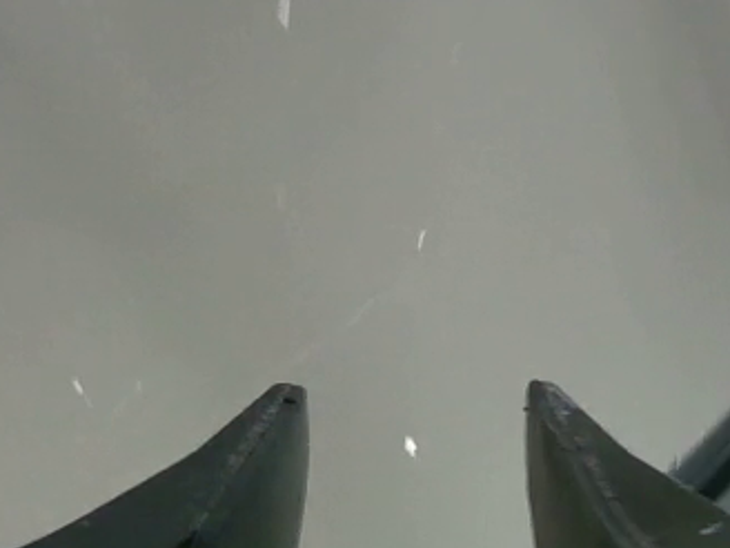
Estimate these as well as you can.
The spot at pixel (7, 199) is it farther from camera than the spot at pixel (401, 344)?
no
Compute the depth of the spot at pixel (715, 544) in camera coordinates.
0.079 m
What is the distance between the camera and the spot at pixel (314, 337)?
0.348 m
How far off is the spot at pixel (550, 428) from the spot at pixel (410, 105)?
0.251 m
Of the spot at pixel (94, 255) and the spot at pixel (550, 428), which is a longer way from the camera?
the spot at pixel (94, 255)
